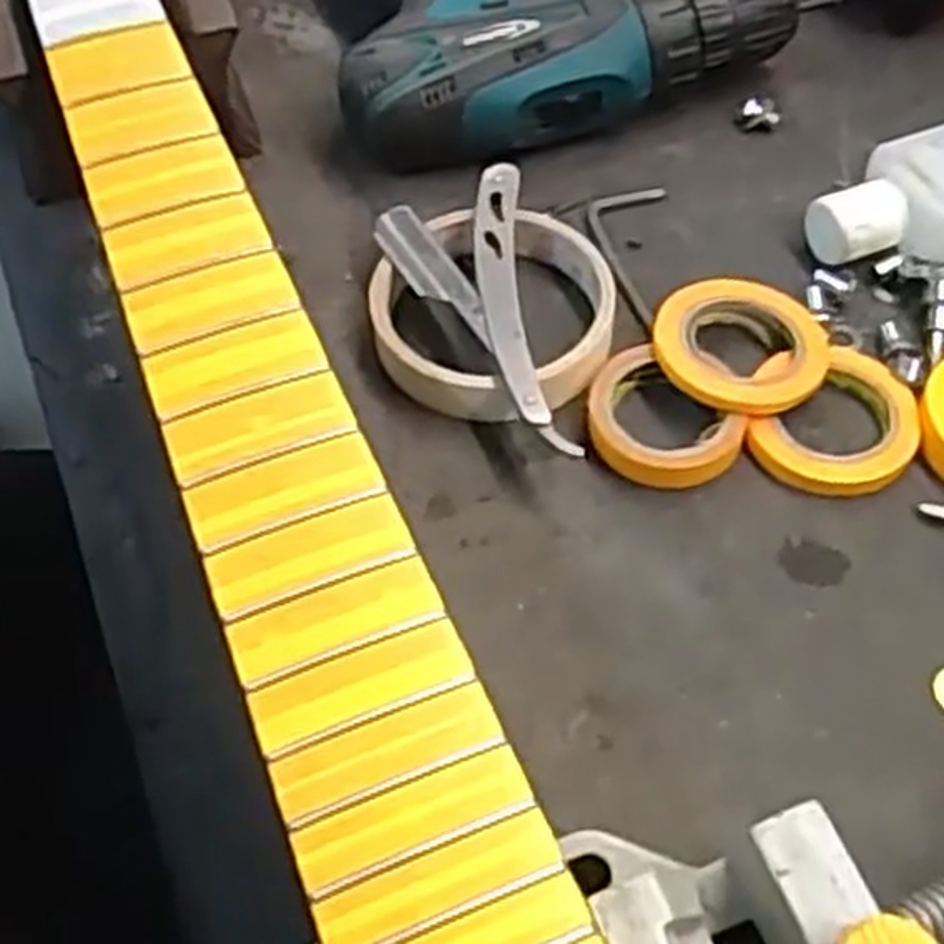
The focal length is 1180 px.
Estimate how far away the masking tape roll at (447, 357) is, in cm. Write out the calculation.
Endpoints: (364, 313), (616, 313)
True span ≈ 8.9 cm
Span in pixels = 616 − 364 = 252 px
Distance from the camera = focal length × true span / span in pixels = 1180 × 8.9 / 252 = 41.7 cm
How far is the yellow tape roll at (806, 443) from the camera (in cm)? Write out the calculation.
Endpoints: (775, 484), (889, 371)
True span ≈ 5.4 cm
Span in pixels = √((889 − 775)² + (484 − 371)²) = 161 px
Distance from the camera = focal length × true span / span in pixels = 1180 × 5.4 / 161 = 39.6 cm
